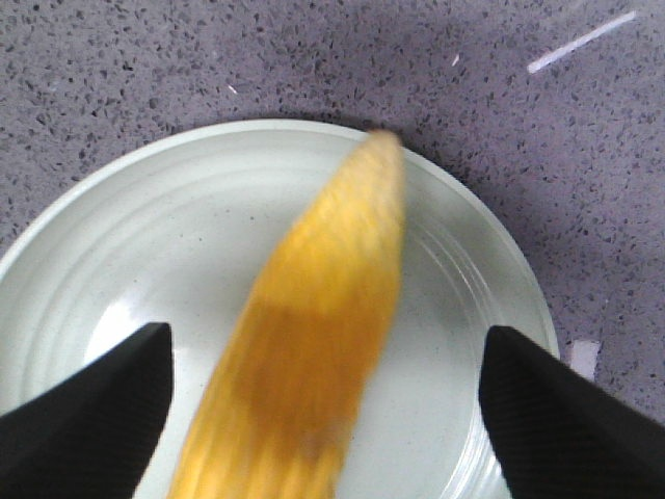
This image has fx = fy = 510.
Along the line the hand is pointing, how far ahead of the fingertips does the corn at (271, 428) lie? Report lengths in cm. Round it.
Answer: 1 cm
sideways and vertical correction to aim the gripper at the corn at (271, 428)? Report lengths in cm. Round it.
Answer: left 2 cm, then down 3 cm
